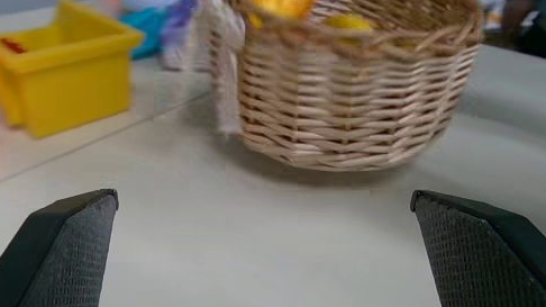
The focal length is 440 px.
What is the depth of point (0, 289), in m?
0.061
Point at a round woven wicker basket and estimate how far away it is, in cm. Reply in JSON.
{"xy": [334, 99], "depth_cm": 26.9}
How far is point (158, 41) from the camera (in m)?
0.543
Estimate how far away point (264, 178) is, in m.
0.337
